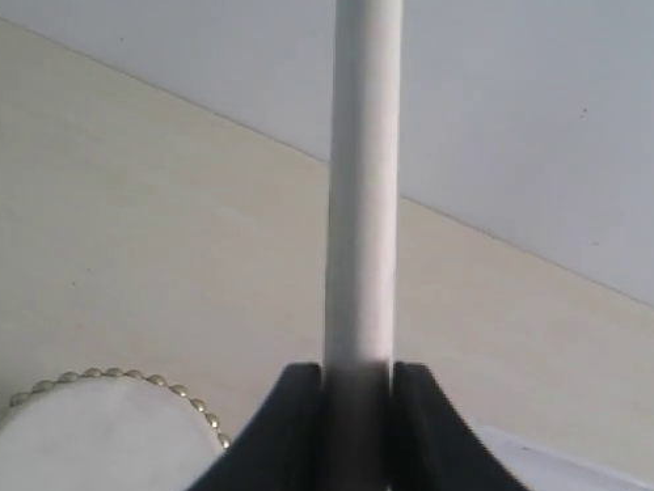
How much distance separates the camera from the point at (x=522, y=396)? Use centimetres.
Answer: 54.9cm
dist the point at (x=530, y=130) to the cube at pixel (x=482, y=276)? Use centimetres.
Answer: no cube in view
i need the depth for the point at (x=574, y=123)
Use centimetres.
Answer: 54.9cm
